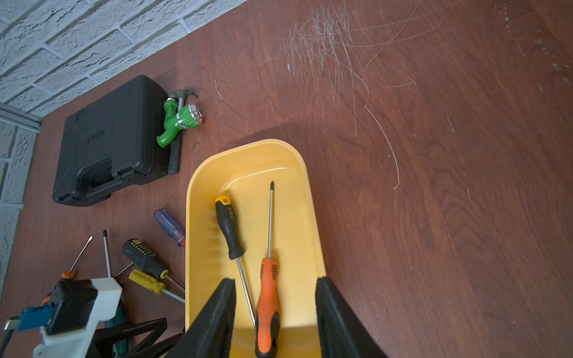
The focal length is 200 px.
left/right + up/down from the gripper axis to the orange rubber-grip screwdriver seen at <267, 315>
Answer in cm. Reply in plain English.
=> The alignment correction needed for the orange rubber-grip screwdriver seen at <267, 315> in the end effector's frame is 1.2 cm left and 16.2 cm down.
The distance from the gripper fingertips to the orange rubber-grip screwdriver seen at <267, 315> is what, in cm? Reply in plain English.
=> The orange rubber-grip screwdriver seen at <267, 315> is 18.3 cm away.
